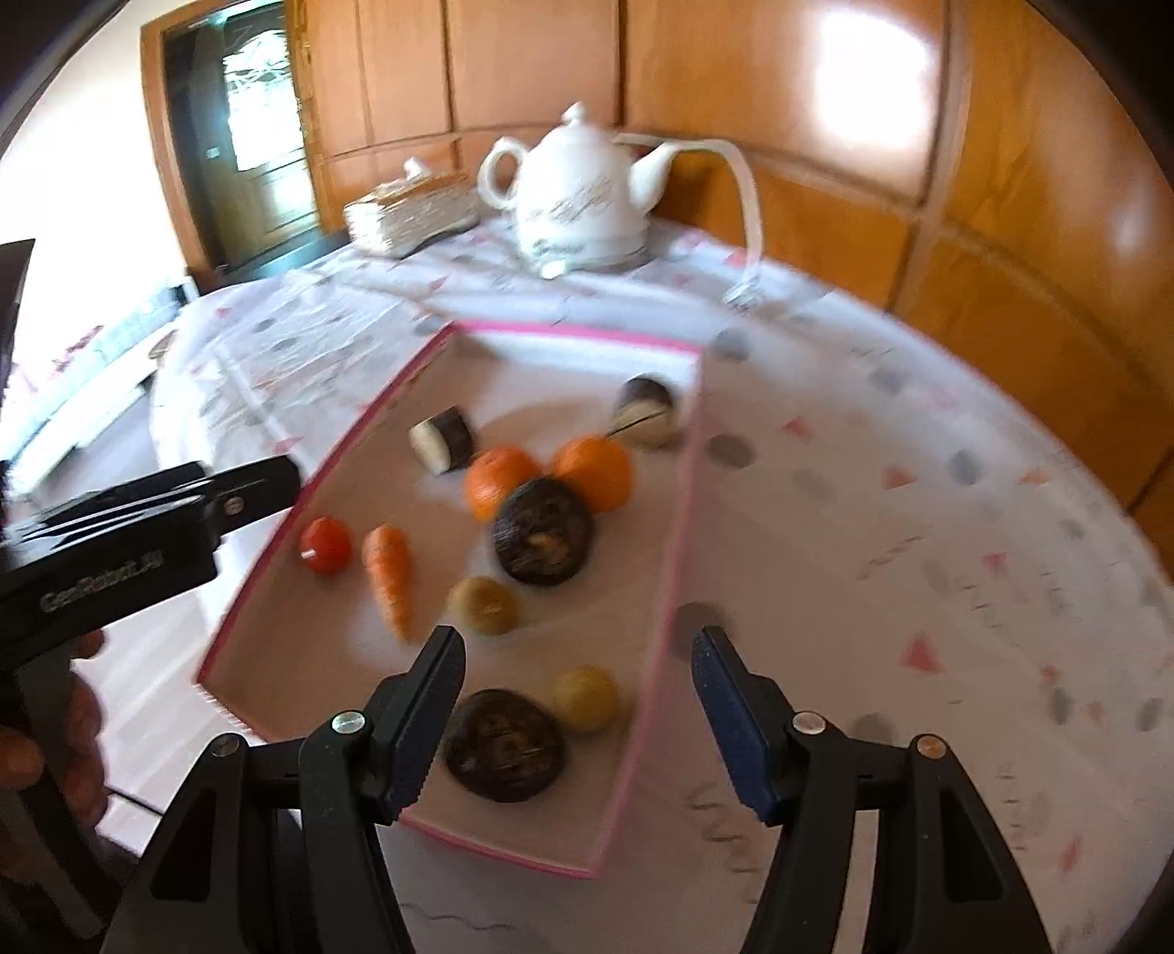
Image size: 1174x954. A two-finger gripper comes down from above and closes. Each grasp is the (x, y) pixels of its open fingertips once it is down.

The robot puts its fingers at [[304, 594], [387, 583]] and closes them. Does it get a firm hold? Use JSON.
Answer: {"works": false, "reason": "finger_hits_object"}

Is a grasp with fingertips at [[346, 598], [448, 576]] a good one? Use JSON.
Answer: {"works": true}

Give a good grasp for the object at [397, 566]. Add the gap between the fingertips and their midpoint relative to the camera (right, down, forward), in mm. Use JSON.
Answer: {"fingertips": [[356, 597], [438, 579]], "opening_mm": 41, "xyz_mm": [-84, 35, 195]}

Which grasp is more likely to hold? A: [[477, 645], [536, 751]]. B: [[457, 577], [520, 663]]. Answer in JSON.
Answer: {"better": "B", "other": "finger_hits_object"}

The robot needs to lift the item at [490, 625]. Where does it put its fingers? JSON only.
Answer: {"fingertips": [[429, 589], [556, 639]]}

